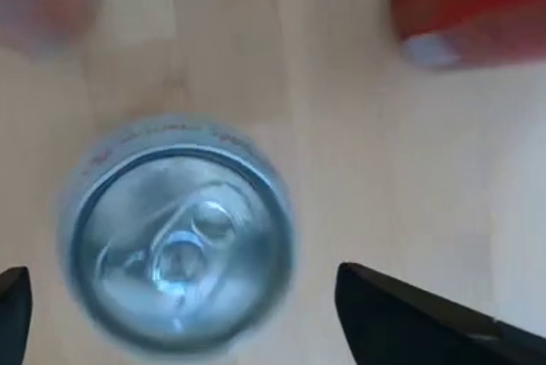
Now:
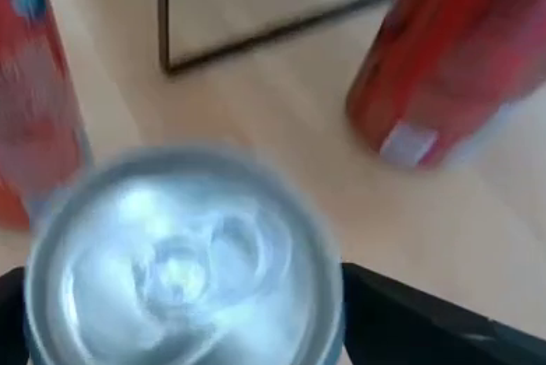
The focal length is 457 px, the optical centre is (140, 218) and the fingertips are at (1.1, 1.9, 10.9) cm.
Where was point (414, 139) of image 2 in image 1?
[439, 51]
